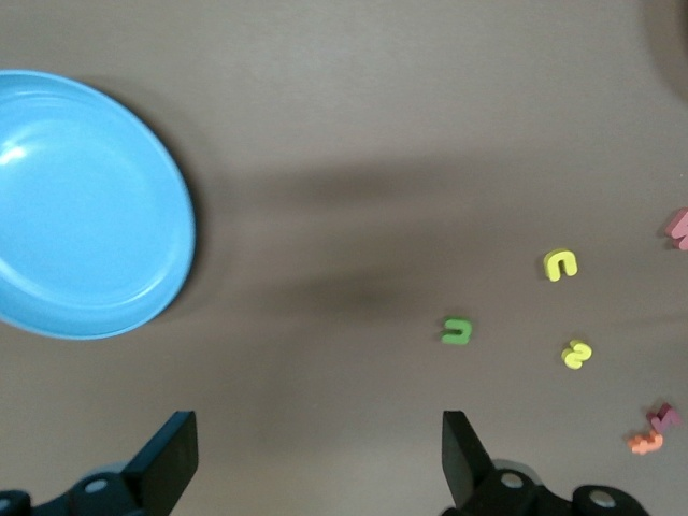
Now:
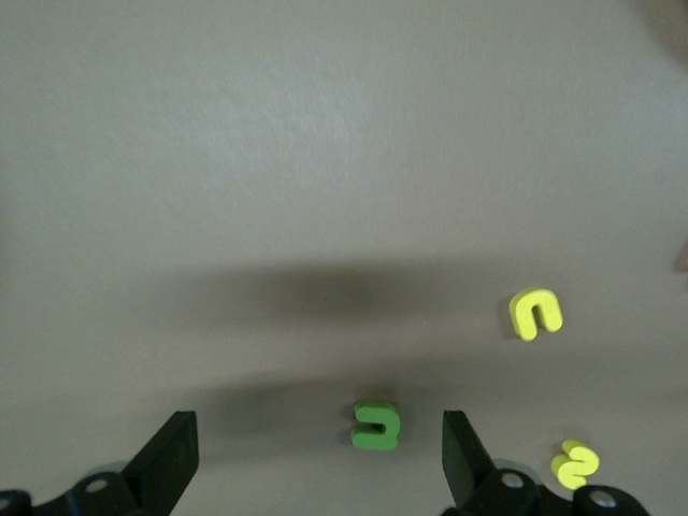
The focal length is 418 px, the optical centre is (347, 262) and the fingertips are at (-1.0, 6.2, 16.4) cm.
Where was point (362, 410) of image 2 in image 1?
[449, 321]
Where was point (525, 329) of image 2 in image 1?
[552, 274]
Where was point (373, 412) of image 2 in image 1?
[456, 322]
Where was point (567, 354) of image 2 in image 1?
[578, 290]
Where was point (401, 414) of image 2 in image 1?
[472, 324]
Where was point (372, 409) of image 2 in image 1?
[455, 320]
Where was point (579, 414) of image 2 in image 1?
[583, 325]
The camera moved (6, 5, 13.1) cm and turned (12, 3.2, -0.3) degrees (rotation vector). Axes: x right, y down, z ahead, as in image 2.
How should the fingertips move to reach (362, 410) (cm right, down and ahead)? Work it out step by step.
Match in image 1: (449, 321)
Lens distortion: small
Corrected for the turn = (449, 321) rotated by (-12, -3.2, 0.3) degrees = (429, 414)
Disparity in x = 429 - 362 = 67 px
Pixels from centre = 429 - 347 = 82 px
Depth = (focal length * move right - pixels from centre * move ahead) / disparity = (418 * 6 - 82 * 13.1) / 67 = (2508 - 1074.2) / 67 = 1433.8 / 67 = 21.4 cm
Right of the camera = (x - centre x) * depth / focal length = (362 - 347) * 21.4 / 418 = 0.8 cm
Down from the camera = (y - centre y) * depth / focal length = (410 - 262) * 21.4 / 418 = 7.6 cm
Offset = (right, down, depth) - fingertips = (0.8, 7.6, 21.4) - (-1.0, 6.2, 16.4) = (1.8, 1.4, 5.0) cm
Is that point where the fingertips would close? no
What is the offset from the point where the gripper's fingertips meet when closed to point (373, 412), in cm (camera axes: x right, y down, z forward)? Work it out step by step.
Match in image 1: (456, 322)
Lens distortion: small
Corrected for the turn = (456, 322) rotated by (-12, -3.2, 0.3) degrees = (436, 415)
Disparity in x = 436 - 373 = 63 px
Pixels from centre = 436 - 347 = 89 px
Depth = (focal length * move right - pixels from centre * move ahead) / disparity = (418 * 6 - 89 * 13.1) / 63 = (2508 - 1165.9) / 63 = 1342.1 / 63 = 21.3 cm
Right of the camera = (x - centre x) * depth / focal length = (373 - 347) * 21.3 / 418 = 1.3 cm
Down from the camera = (y - centre y) * depth / focal length = (412 - 262) * 21.3 / 418 = 7.6 cm
Offset = (right, down, depth) - fingertips = (1.3, 7.6, 21.3) - (-1.0, 6.2, 16.4) = (2.3, 1.4, 4.9) cm
Is that point where the fingertips would close? no
